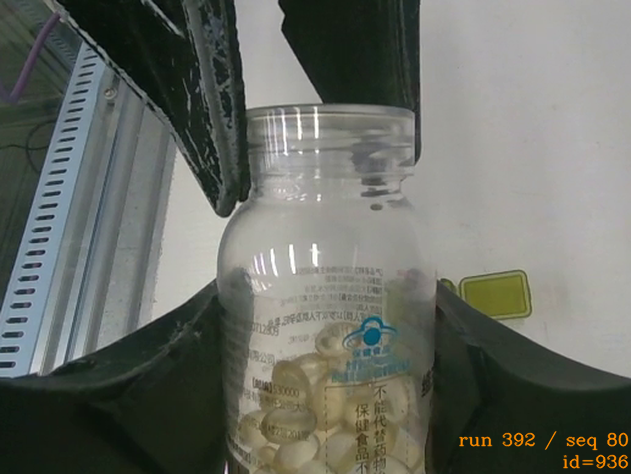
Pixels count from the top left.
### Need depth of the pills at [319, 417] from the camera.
Maybe 9 centimeters.

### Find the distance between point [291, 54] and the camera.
Around 42 centimeters.

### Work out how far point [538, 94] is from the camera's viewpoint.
36 centimeters.

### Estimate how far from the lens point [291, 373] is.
Around 9 centimeters.

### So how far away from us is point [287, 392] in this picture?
Approximately 9 centimeters.

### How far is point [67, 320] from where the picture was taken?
That's 36 centimeters.

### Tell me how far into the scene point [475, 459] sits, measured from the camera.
I'd estimate 8 centimeters.

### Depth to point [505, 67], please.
Close to 37 centimeters.

